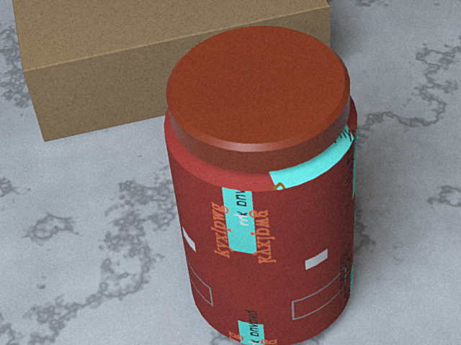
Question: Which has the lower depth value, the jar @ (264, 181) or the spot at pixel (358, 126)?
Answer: The jar @ (264, 181) is closest.

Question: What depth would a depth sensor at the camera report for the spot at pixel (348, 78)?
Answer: Maybe 37.1 cm.

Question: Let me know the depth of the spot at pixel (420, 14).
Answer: Looks like 59.6 cm.

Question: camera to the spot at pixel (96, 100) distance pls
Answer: 53.1 cm from the camera.

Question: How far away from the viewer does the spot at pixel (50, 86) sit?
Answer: About 51.7 cm from the camera.

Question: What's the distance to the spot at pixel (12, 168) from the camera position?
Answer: Looks like 53.3 cm.

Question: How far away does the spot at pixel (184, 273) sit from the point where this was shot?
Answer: Roughly 47.7 cm from the viewpoint.

